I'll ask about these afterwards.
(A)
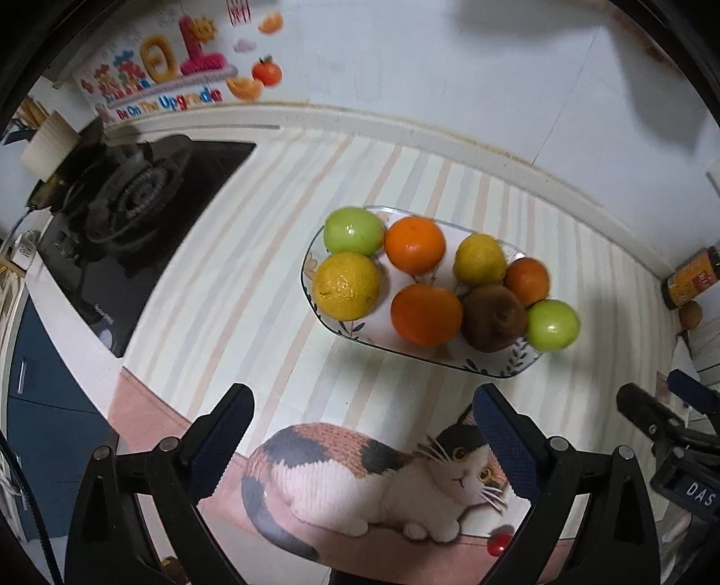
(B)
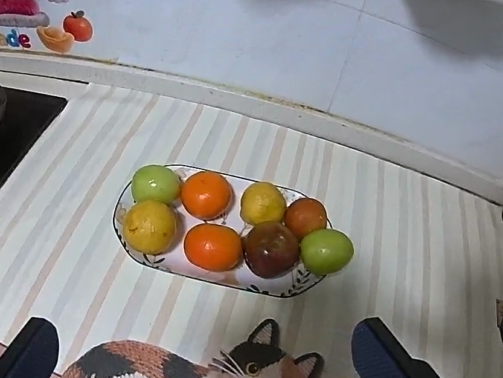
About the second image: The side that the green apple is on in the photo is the left.
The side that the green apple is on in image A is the right.
